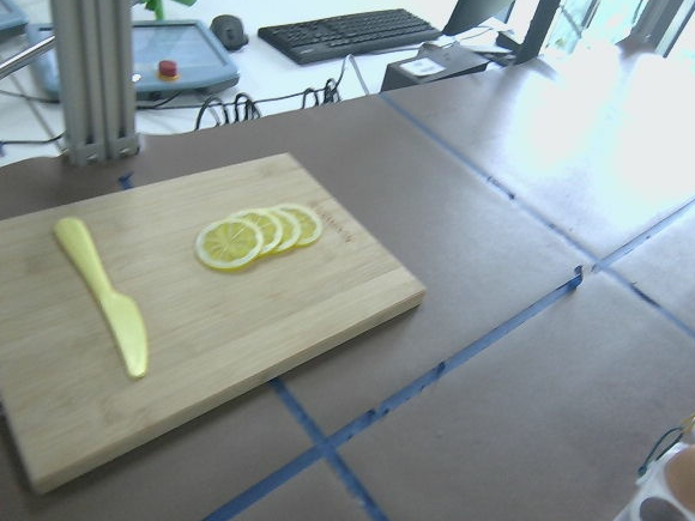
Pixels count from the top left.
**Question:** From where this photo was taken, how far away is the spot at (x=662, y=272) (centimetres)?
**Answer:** 55.2 cm

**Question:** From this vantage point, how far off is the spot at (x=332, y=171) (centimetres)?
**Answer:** 58.5 cm

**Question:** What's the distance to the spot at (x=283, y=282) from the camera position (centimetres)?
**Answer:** 43.8 cm

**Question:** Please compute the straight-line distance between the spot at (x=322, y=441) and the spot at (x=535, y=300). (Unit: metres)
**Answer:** 0.237 m

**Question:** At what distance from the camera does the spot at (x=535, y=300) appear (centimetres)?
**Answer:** 49.5 cm

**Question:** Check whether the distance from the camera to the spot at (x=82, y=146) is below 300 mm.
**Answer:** no

